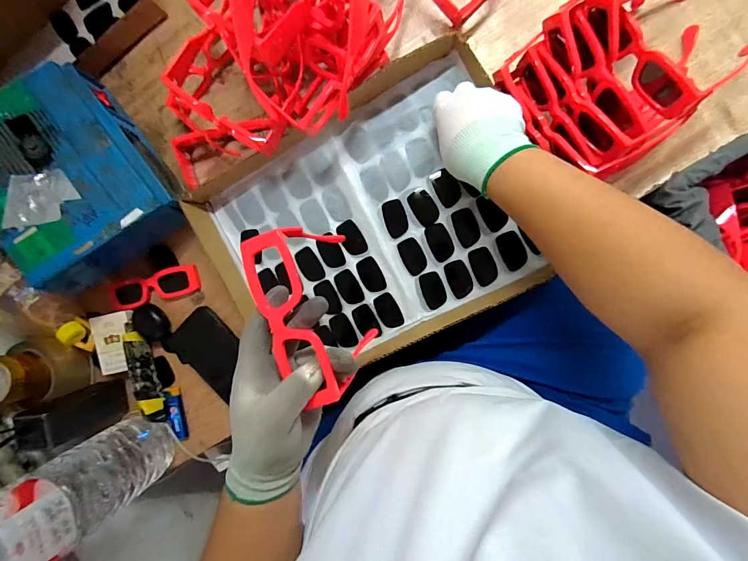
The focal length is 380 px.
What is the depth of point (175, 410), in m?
0.573
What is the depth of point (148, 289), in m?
0.547
